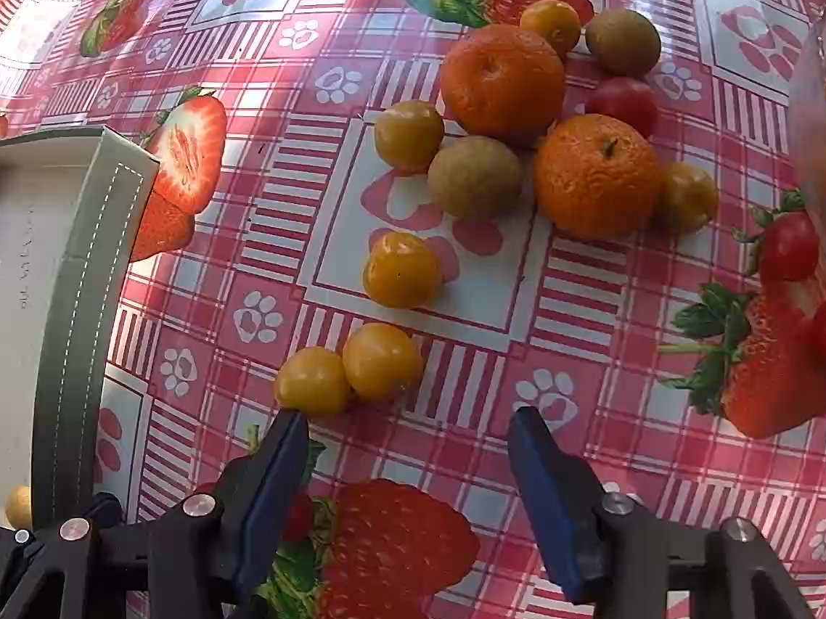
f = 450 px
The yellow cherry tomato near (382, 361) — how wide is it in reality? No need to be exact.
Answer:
2 centimeters
